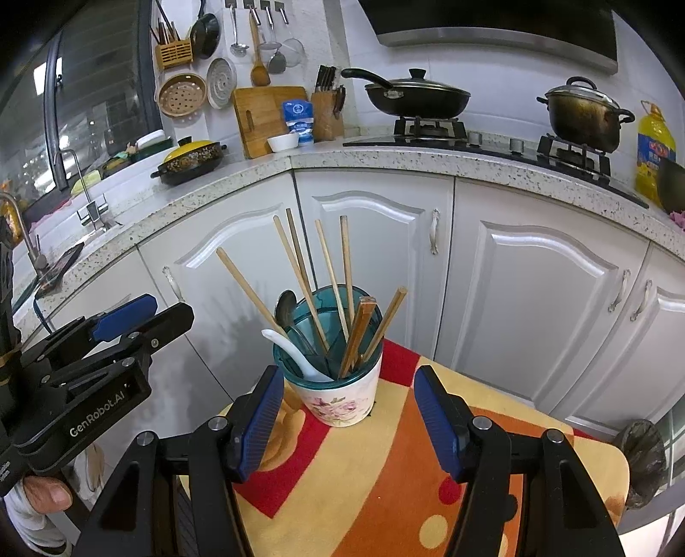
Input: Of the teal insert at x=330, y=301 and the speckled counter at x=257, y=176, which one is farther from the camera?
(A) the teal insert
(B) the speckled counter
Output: B
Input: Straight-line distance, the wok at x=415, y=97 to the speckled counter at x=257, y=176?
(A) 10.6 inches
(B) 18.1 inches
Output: B
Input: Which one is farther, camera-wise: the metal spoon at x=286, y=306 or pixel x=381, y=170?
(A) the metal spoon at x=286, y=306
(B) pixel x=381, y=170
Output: B
